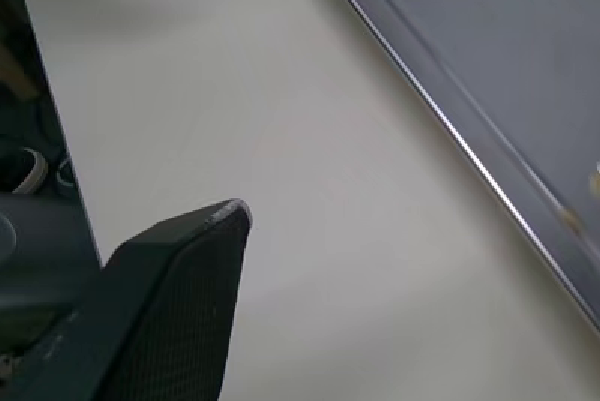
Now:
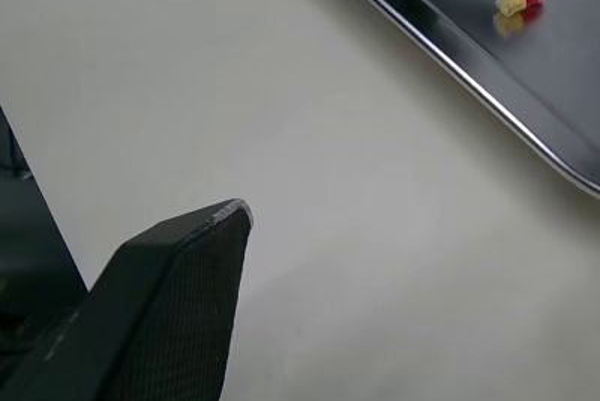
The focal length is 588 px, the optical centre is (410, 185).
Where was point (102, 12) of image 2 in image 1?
[193, 113]
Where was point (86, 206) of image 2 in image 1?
hidden
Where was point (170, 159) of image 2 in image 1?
[248, 300]
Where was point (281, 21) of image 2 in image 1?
[371, 151]
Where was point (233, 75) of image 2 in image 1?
[318, 209]
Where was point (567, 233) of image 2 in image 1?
out of view
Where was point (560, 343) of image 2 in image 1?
out of view
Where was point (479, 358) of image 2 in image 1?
out of view
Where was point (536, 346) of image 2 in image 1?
out of view
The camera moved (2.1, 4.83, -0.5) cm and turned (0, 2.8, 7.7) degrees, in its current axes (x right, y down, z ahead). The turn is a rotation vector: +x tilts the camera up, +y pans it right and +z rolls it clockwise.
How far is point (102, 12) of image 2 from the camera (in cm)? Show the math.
Same point in image 1: (193, 113)
Lens distortion: small
Corrected for the turn = (193, 113) rotated by (0, -2.8, -7.7) degrees = (152, 144)
Shift in y = 144 − 12 = 132 px
Pixels from centre = 144 − 185 = -41 px
Depth = (focal length × move down − pixels from centre × move ahead) / shift = (588 × 4.83 − (-41) × (-0.5)) / 132 = (2840.04 − 20.5) / 132 = 2819.54 / 132 = 21.4 cm
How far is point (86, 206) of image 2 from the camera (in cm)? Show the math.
Same point in image 1: hidden, so can't triangulate
Depth ≈ 16.8 cm
